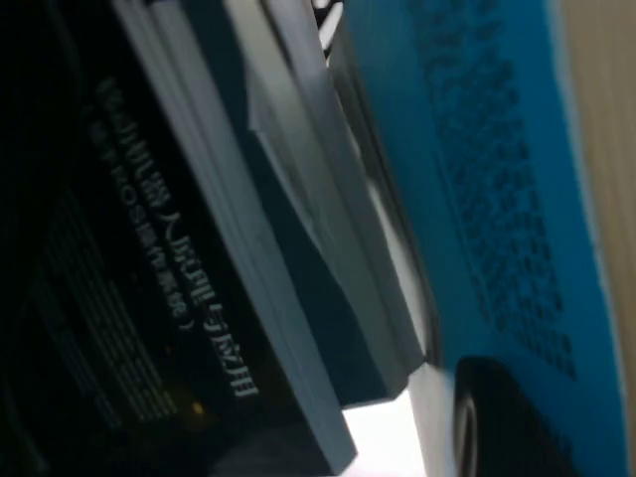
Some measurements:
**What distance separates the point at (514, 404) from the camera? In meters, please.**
About 0.089 meters.

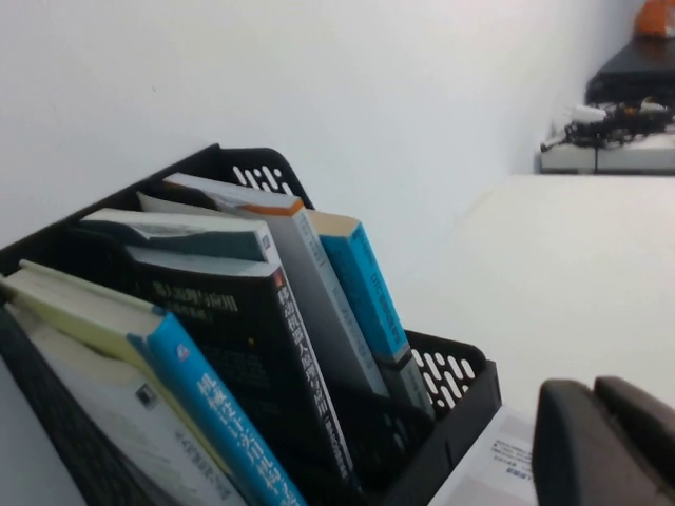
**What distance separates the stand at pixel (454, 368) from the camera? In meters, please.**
About 0.535 meters.

